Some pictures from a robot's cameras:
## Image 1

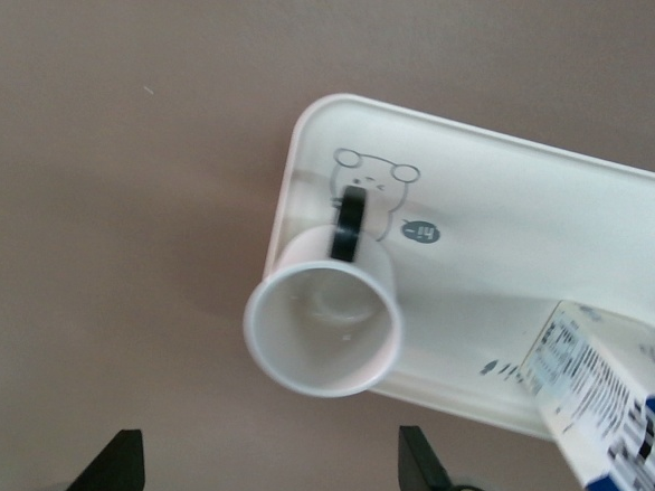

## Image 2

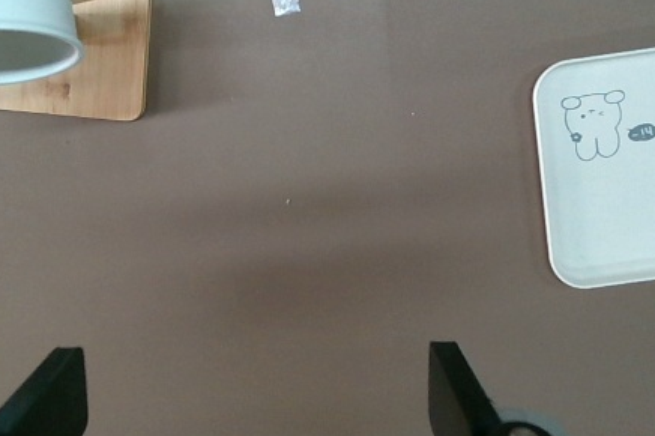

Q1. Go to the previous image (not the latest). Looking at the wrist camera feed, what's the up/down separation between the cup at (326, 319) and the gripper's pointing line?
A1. up: 0.8 cm

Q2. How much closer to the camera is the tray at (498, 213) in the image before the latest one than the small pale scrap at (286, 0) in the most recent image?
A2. 24.7 cm

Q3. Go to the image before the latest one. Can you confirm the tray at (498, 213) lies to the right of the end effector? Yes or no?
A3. yes

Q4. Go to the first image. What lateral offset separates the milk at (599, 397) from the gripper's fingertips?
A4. right: 19.1 cm

